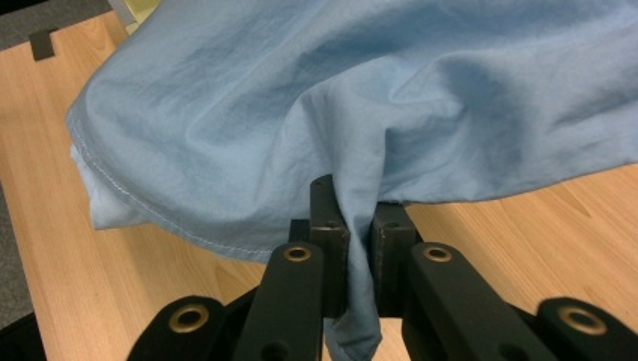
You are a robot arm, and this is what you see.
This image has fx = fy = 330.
What is the depth value of the spot at <572, 62>? [centimetres] Roughly is fine. Leave out the unit. -> 9
distance from camera to the spot at <259, 170>? [centimetres] Roughly is fine. Leave out the unit. -> 11
Give me the direct distance from the spot at <437, 101> to the spot at <446, 48>. [centimetres] Roughly is fine. Leave out the unit. -> 2
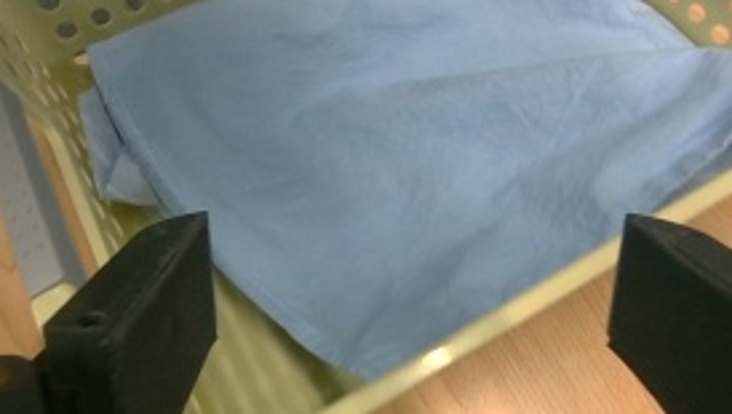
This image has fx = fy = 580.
What is the depth value of the spot at <191, 52>? [centimetres] Roughly is fine. Leave out the unit. -> 25
distance from camera to the spot at <642, 268>? [centimetres] Roughly is fine. Leave out the unit. -> 9
Give me the direct distance from the spot at <359, 241> to the spot at <642, 268>. [centimetres] Roughly is fine. Leave out the unit. -> 14
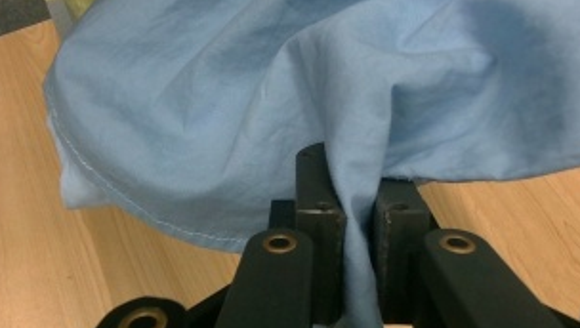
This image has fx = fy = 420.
What is the depth value of the spot at <81, 288>? [centimetres] Roughly is fine. Leave out the unit. -> 27
distance from camera to the spot at <0, 205>? [centimetres] Roughly is fine. Leave out the unit. -> 29
Give me the direct distance from the spot at <502, 241> to the spot at <0, 205>. [centimetres] Roughly is fine. Leave out the unit. -> 35
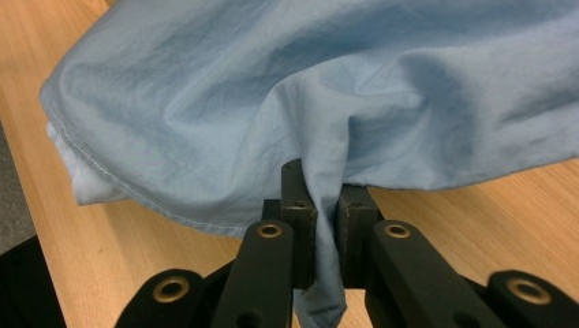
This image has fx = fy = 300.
What is the depth value of the spot at <496, 202>? [centimetres] Roughly is fine. Leave out the unit. -> 21
distance from camera to the spot at <279, 245>? [centimetres] Roughly is fine. Leave out the unit. -> 7
Give me the direct distance from the spot at <496, 202> to the spot at <284, 233>. [centimetres] Roughly is fine. Leave out the unit. -> 21
